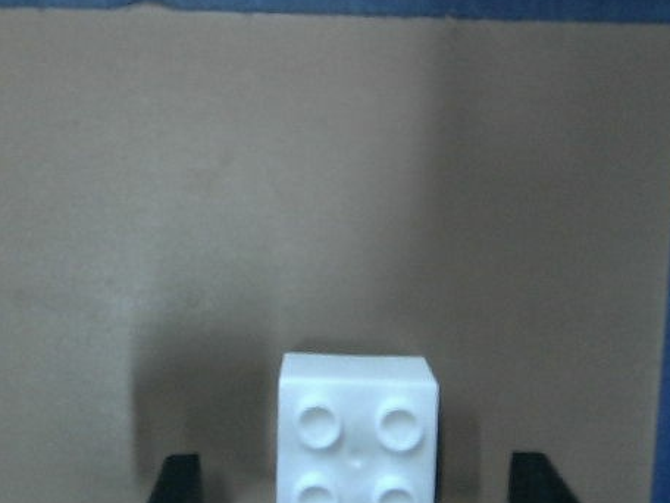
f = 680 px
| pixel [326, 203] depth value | 0.154 metres. |
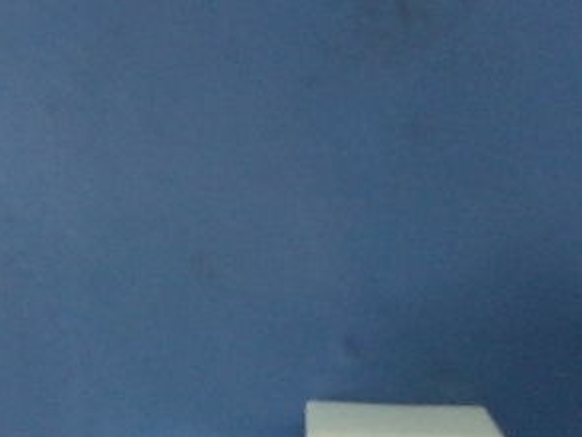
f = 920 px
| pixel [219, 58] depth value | 0.167 metres. |
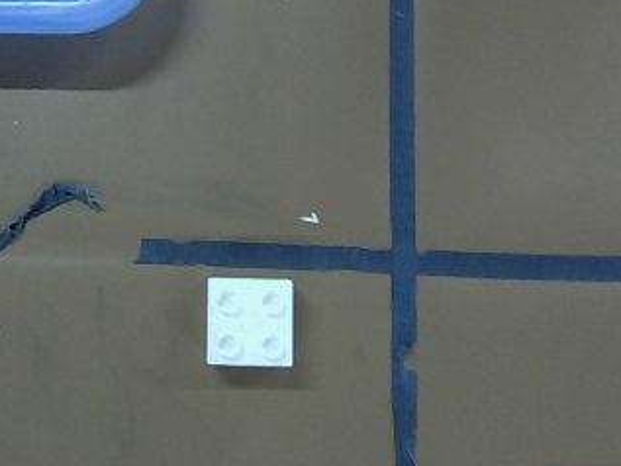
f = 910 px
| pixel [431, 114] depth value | 0.369 metres. |
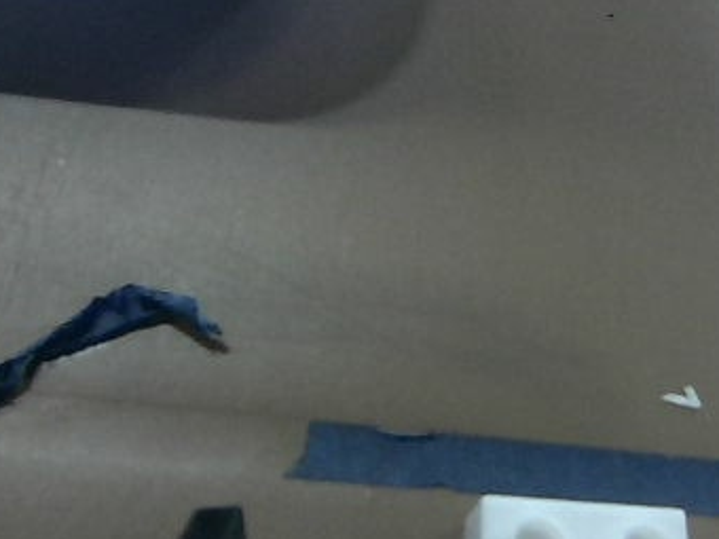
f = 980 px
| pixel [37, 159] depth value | 0.194 metres. |
